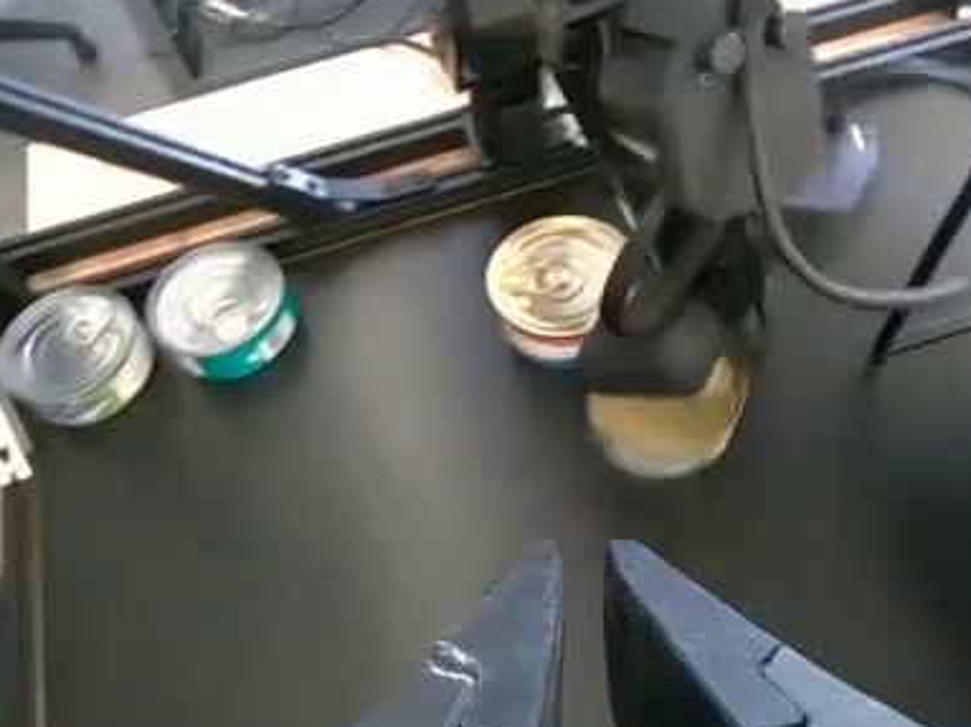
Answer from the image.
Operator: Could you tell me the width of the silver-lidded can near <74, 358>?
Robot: approx. 83 mm
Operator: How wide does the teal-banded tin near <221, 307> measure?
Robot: approx. 85 mm
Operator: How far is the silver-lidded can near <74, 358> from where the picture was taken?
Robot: approx. 504 mm
